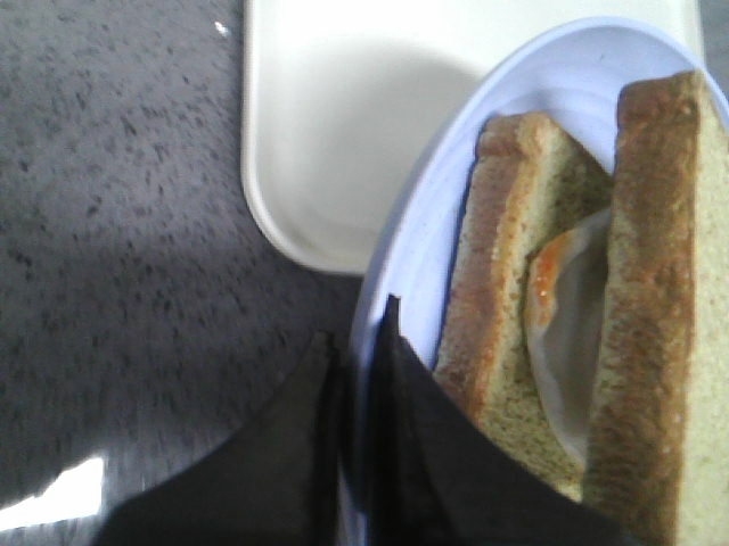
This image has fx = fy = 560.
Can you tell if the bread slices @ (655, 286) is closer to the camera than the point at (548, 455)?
Yes
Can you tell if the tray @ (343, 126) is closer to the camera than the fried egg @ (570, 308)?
No
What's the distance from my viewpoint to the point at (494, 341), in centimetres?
16
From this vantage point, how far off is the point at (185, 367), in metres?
0.18
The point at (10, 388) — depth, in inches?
6
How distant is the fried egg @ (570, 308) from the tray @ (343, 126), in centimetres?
12
